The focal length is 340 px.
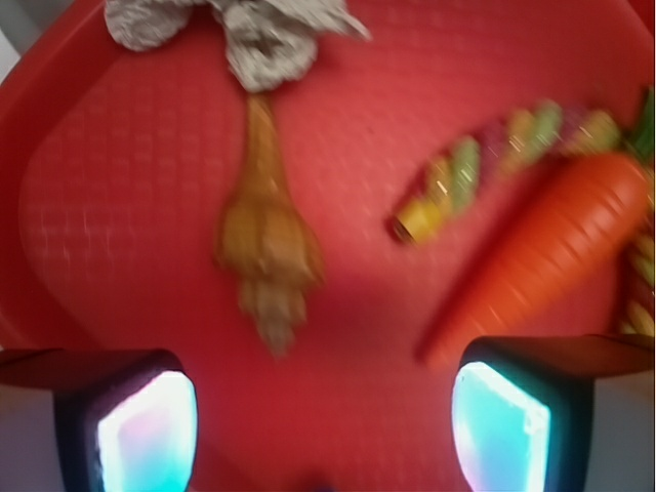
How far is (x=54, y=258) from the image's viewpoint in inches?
4.65

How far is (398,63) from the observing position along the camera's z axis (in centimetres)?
12.0

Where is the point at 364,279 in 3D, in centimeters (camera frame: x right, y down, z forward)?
(1.9, 1.0, 12.4)

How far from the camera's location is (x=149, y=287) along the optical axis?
12.1 centimetres

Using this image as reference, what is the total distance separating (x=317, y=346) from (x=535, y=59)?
13.9cm

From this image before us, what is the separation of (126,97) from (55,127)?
0.029 meters

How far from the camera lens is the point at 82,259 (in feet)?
0.390

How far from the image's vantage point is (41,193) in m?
0.116

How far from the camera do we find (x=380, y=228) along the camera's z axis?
0.404 feet

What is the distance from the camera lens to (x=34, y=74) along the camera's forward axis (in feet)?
0.352

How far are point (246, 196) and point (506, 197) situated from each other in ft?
0.315

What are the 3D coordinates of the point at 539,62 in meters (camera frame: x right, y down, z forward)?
(0.089, -0.074, 0.122)

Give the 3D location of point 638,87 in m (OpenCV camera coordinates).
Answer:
(0.140, -0.070, 0.125)

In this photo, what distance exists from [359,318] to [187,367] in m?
0.066

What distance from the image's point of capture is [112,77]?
115mm

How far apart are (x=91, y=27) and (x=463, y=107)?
136 millimetres

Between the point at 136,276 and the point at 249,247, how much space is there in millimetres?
53

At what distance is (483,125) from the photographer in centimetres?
12.3
